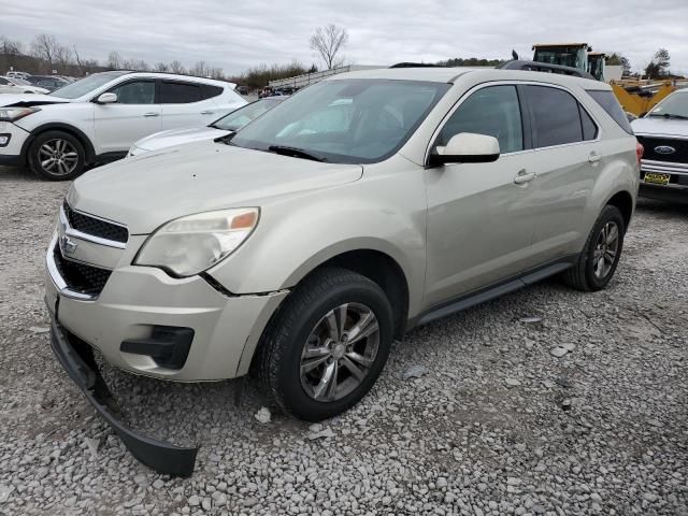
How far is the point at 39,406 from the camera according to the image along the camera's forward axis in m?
2.72

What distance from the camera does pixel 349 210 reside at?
8.32 ft

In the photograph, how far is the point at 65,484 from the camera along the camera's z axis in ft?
7.37

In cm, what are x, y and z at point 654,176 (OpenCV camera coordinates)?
(420, -110, 754)

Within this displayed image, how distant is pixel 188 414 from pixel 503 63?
319 centimetres

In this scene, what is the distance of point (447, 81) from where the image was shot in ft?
10.6

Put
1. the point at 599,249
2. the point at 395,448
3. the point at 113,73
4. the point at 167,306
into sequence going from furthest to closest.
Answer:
the point at 113,73 > the point at 599,249 > the point at 395,448 > the point at 167,306

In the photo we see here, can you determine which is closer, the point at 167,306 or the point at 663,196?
the point at 167,306

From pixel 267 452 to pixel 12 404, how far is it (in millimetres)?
1306

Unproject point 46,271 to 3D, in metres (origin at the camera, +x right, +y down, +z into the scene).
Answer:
(-1.40, 0.06, 2.62)

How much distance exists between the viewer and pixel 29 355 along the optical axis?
3186mm

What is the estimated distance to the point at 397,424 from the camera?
8.95 feet

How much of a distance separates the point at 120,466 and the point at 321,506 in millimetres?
875

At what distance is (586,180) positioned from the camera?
3963 millimetres

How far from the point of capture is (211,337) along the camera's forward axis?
2219mm

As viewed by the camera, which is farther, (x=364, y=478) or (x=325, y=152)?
(x=325, y=152)

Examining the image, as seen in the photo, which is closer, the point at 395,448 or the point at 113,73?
the point at 395,448

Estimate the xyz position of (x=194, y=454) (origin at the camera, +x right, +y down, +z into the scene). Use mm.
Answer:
(-589, 771, 2188)

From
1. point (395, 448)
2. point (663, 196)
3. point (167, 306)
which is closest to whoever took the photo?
point (167, 306)

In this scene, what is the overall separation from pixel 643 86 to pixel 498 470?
16.8 metres

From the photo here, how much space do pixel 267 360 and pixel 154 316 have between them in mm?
520

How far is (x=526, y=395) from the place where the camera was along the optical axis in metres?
3.05

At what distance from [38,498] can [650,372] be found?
128 inches
